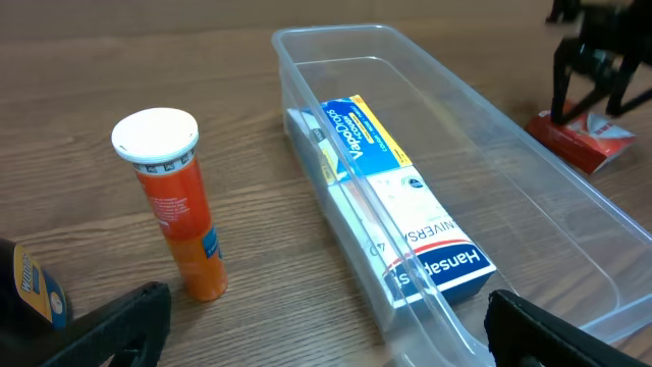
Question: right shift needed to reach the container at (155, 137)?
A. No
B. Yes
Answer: A

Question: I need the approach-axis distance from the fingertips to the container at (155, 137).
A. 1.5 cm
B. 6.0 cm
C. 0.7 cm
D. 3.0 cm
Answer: B

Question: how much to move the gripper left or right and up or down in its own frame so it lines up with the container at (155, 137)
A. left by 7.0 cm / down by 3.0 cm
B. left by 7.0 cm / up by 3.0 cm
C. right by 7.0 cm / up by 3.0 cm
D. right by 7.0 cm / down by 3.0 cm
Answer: B

